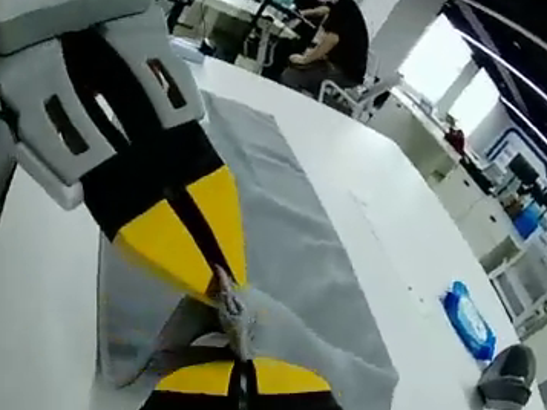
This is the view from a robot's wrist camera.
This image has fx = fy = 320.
Of the table at (40, 317) and the blue packet at (469, 317), the more remote from the camera is the blue packet.
Of the towel at (316, 240) and the surface at (356, 392), the more remote from the camera is the towel at (316, 240).
Of the surface at (301, 35) and the surface at (469, 71), the more remote from the camera is the surface at (469, 71).
Of the surface at (307, 207) and the surface at (190, 57), the more remote from the camera is the surface at (190, 57).
